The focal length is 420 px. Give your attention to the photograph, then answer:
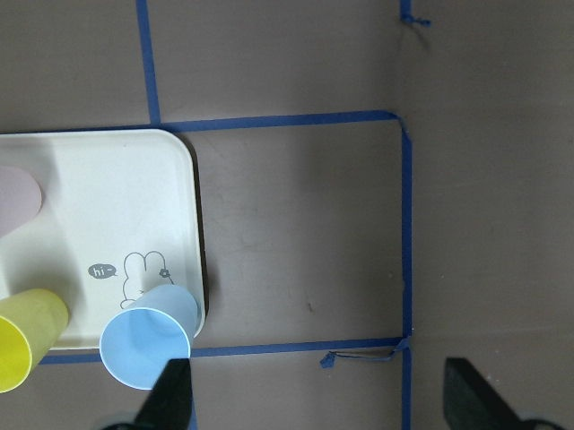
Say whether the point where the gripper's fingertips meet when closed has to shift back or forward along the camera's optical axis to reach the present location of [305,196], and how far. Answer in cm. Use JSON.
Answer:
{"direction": "forward", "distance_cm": 25.3}

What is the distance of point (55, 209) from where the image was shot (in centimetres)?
41.2

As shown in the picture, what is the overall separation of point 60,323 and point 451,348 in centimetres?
40.5

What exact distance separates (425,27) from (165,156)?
0.890ft

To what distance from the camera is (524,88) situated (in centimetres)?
39.3

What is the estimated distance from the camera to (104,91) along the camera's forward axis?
0.391 meters

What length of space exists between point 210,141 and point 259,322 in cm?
19.5

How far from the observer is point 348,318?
1.445ft

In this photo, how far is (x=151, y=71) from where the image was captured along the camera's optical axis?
38.8 cm

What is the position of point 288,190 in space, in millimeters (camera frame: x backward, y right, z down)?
(-412, -1, -26)

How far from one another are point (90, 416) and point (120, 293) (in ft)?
0.497

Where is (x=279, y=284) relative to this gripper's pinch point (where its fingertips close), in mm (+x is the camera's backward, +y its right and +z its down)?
(-272, -23, 13)

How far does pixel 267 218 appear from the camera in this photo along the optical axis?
0.418 m

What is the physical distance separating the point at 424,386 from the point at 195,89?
15.51 inches

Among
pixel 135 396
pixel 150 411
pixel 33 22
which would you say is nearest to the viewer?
pixel 150 411

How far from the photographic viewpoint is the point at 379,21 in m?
0.380

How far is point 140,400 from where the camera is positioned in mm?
457

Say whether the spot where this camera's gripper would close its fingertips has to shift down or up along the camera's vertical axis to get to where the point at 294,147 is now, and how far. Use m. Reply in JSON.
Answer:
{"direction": "up", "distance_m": 0.125}

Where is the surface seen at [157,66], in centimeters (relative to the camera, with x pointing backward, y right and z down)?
(-38.7, -12.3, -14.0)

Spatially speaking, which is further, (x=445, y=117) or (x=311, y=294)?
(x=311, y=294)

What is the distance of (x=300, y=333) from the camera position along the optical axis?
44.4 centimetres

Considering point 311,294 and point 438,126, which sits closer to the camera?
point 438,126

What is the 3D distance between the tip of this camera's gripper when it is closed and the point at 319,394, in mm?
329

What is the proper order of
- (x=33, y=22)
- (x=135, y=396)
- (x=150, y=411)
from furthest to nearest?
(x=135, y=396) → (x=33, y=22) → (x=150, y=411)

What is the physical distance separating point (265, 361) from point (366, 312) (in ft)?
0.396

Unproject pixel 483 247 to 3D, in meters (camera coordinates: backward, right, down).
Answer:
(-0.425, 0.199, 0.032)

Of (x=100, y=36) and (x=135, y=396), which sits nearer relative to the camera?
(x=100, y=36)
